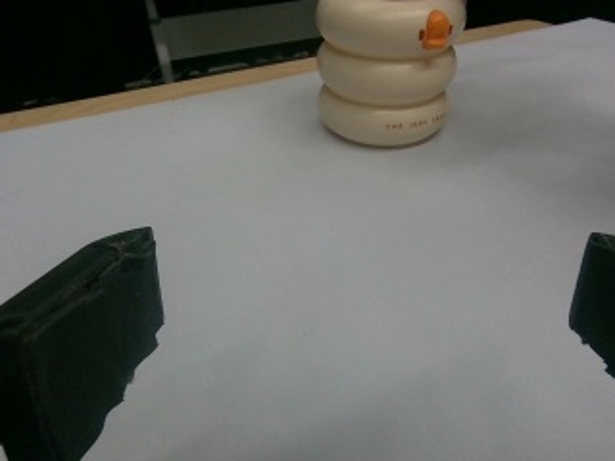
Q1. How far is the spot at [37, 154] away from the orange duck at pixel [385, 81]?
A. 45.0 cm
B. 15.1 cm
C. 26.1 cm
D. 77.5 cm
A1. C.

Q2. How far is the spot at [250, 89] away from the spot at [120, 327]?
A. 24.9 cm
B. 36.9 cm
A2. B.

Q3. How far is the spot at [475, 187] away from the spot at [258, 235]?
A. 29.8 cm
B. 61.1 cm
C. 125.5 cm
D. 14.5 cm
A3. D.

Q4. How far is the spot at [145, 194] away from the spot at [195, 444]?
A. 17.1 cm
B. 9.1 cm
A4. A.

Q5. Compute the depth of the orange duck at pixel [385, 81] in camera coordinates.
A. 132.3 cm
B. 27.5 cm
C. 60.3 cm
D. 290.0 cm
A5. B.

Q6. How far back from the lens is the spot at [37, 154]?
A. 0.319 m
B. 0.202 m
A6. A.

